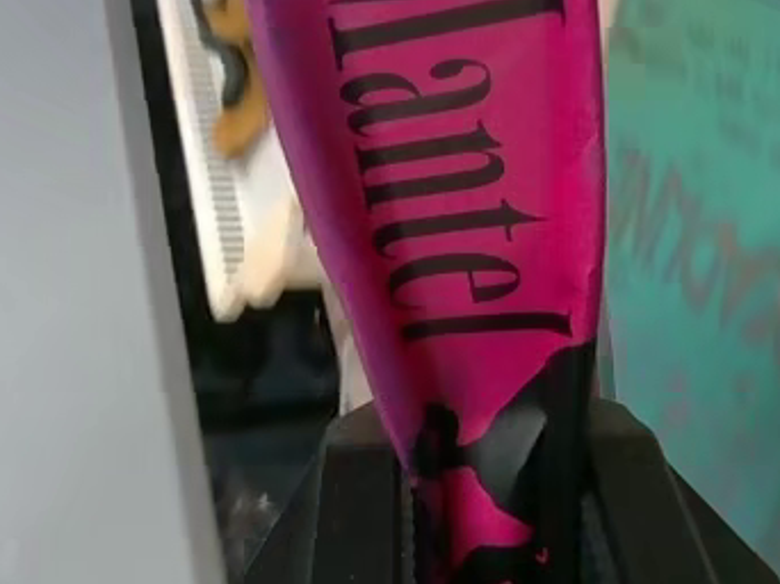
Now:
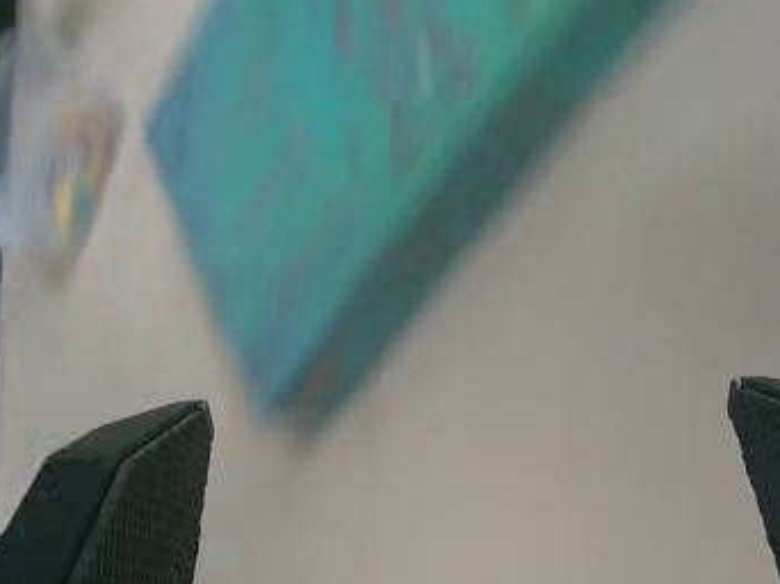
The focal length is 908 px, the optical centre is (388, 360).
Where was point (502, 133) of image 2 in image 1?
out of view
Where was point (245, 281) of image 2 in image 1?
hidden
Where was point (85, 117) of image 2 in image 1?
hidden
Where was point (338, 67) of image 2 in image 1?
[697, 319]
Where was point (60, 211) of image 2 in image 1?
hidden
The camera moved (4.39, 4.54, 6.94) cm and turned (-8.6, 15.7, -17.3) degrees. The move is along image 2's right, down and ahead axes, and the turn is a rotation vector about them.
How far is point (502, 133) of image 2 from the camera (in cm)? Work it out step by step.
In image 1: out of view, so can't triangulate
Depth ≈ 24.3 cm
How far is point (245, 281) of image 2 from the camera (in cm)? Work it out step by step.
In image 1: hidden, so can't triangulate
Depth ≈ 30.6 cm
